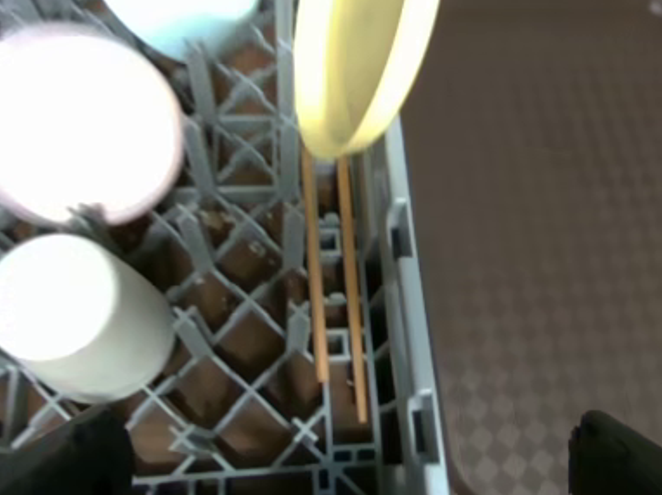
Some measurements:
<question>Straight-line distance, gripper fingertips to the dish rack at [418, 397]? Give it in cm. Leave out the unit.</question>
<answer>17.1</answer>
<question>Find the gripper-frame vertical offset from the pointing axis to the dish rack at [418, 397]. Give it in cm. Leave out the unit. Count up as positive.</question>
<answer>-10.7</answer>
